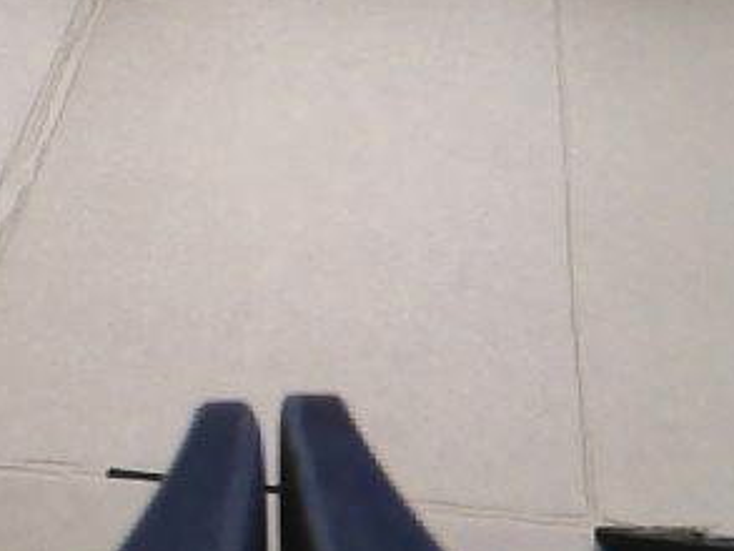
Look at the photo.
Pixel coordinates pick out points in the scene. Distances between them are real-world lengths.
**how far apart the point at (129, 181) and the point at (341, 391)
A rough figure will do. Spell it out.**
Ten centimetres

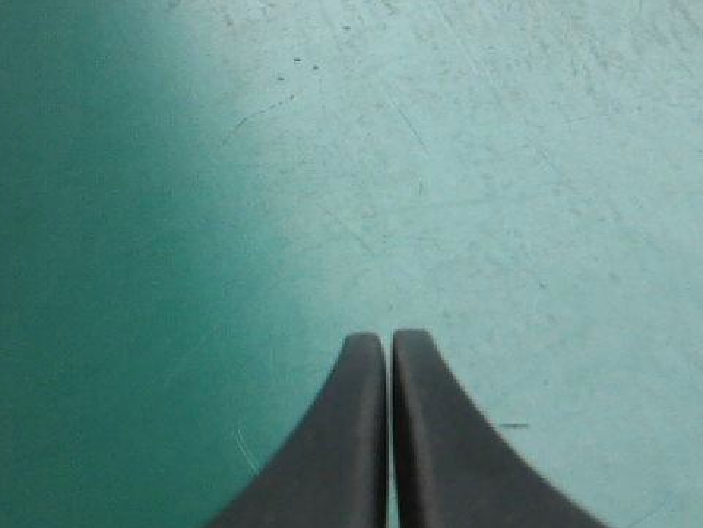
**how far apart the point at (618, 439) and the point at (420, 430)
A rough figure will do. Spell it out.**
Sixteen centimetres

